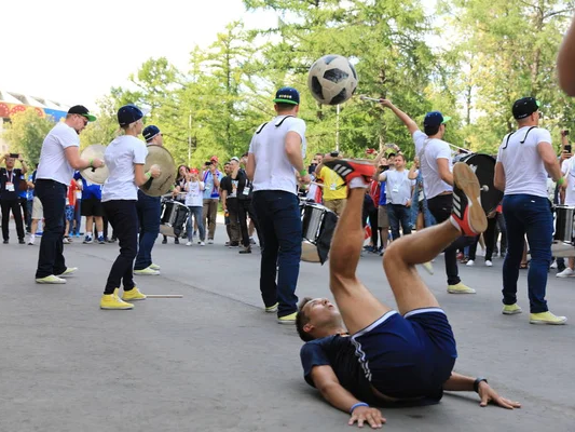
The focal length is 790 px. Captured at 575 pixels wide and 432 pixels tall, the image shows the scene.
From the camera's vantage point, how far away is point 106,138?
6374 cm

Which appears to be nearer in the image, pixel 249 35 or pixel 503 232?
pixel 503 232

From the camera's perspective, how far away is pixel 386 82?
1373 inches

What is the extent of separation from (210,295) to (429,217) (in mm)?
6448

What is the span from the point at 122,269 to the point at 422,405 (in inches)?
163

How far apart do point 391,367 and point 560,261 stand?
1016 cm

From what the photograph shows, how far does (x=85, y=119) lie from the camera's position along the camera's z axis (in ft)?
31.4

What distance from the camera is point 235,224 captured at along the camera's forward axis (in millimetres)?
18437

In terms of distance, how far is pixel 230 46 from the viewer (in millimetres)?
40248

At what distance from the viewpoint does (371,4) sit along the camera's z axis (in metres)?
34.1

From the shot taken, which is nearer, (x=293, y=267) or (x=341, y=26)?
(x=293, y=267)

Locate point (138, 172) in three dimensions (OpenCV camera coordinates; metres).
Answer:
(-1.51, -0.44, 8.01)

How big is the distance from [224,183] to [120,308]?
11.0 metres

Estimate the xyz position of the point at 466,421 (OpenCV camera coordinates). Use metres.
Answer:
(0.89, 1.02, 3.93)

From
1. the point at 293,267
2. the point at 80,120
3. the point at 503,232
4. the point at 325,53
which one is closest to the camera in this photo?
the point at 293,267

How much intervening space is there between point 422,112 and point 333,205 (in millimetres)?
19425

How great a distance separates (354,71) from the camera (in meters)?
7.78

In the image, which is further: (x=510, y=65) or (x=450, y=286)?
(x=510, y=65)

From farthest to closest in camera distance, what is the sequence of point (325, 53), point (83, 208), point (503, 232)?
point (325, 53) → point (83, 208) → point (503, 232)

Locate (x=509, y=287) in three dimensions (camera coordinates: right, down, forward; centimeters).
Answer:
(217, 70, 769)

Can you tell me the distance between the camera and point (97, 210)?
62.0 ft

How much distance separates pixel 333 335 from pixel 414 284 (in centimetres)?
60

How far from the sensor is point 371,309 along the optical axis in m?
4.00
